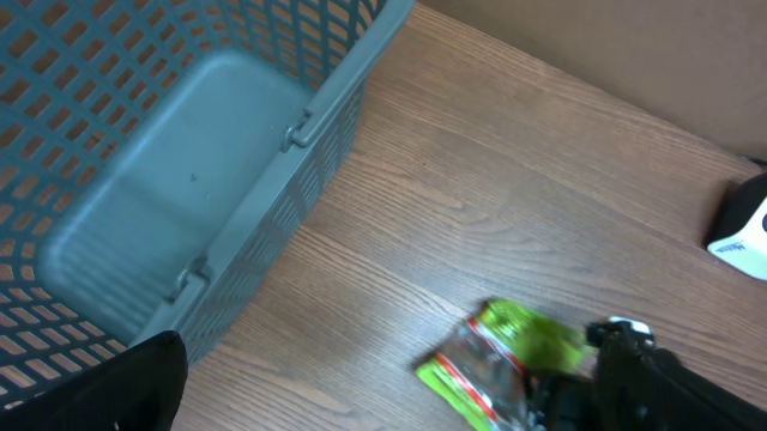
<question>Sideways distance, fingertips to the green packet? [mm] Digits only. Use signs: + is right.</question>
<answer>+147</answer>
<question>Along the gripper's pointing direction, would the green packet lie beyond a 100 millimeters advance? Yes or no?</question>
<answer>Yes</answer>
